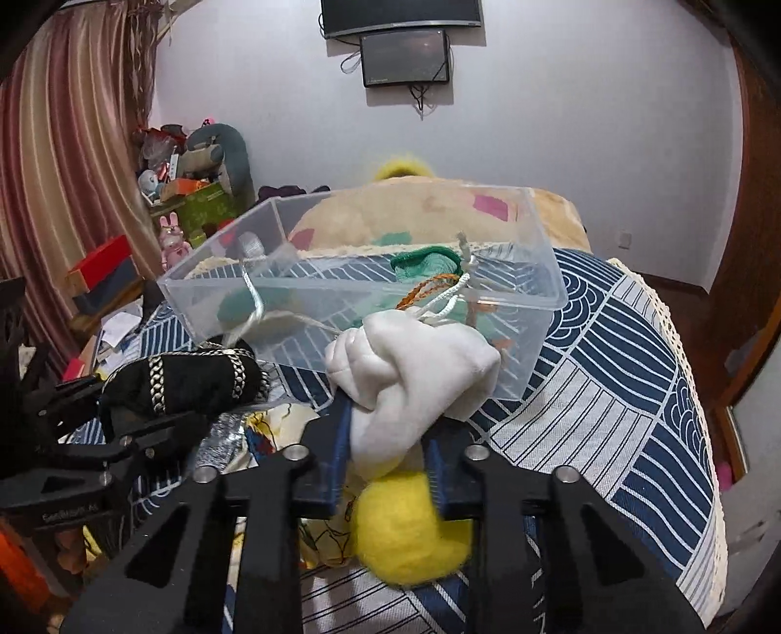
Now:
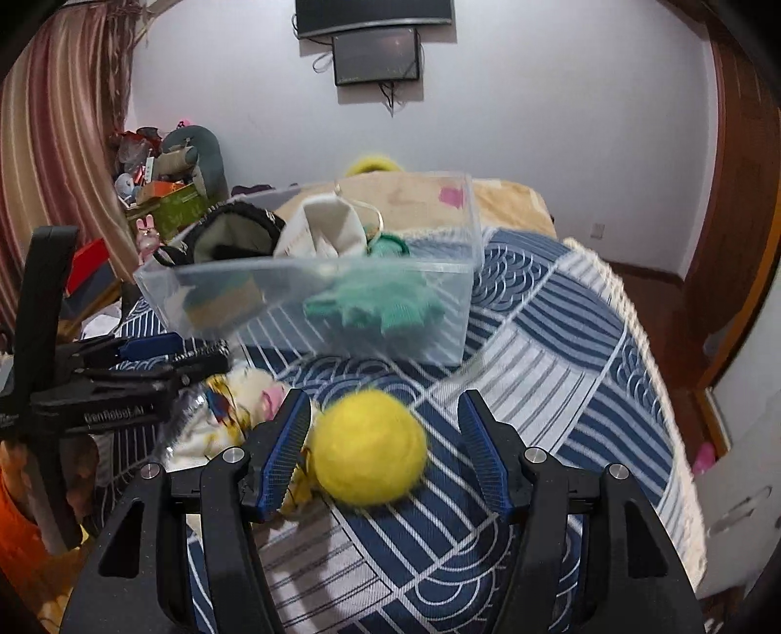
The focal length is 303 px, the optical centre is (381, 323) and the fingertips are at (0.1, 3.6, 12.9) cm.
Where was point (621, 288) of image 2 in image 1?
[668, 316]
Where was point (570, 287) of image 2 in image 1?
[625, 316]
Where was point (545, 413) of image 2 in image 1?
[603, 456]
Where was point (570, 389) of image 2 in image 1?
[627, 430]
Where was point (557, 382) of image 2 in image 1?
[615, 423]
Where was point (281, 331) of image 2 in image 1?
[320, 353]
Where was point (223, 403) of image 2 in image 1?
[264, 444]
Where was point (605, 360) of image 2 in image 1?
[660, 398]
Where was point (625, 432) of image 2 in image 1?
[675, 475]
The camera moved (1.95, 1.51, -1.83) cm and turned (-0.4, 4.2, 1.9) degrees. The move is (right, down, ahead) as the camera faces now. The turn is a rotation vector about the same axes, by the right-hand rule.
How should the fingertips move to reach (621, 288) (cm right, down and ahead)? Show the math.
Match in image 1: (668, 316)
Lens distortion: too large to triangulate
Estimated depth ~ 20.2 cm
Right of the camera ~ 21.0 cm
Down from the camera ~ -3.1 cm
Offset = (right, down, depth) - fingertips = (21.0, -3.1, 20.2) - (0.1, 3.6, 12.9) = (20.9, -6.7, 7.3) cm
Between the fingers? no
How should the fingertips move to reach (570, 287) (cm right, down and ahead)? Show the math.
Match in image 1: (625, 316)
Lens distortion: too large to triangulate
Estimated depth ~ 19.0 cm
Right of the camera ~ 13.9 cm
Down from the camera ~ -2.7 cm
Offset = (right, down, depth) - fingertips = (13.9, -2.7, 19.0) - (0.1, 3.6, 12.9) = (13.8, -6.3, 6.1) cm
Between the fingers? no
